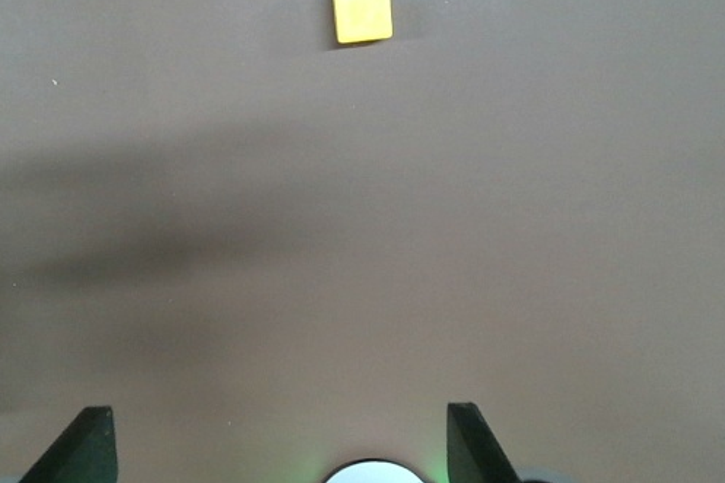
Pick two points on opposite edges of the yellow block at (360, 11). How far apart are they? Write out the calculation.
True size ≈ 4.9 cm
Edges: (336, 14), (389, 9)
Apparent size = √((389 - 336)² + (14 - 9)²) = 53 px
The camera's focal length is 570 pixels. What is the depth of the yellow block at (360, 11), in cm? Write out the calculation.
Distance from the camera = focal length · true size / apparent size = 570 · 4.9 / 53 = 52.7 cm
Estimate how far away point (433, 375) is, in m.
0.674
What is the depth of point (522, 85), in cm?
57.1
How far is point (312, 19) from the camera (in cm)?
55.3
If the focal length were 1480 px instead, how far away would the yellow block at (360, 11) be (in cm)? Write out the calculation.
Distance from the camera = focal length · true size / apparent size = 1480 · 4.9 / 53 = 136.8 cm
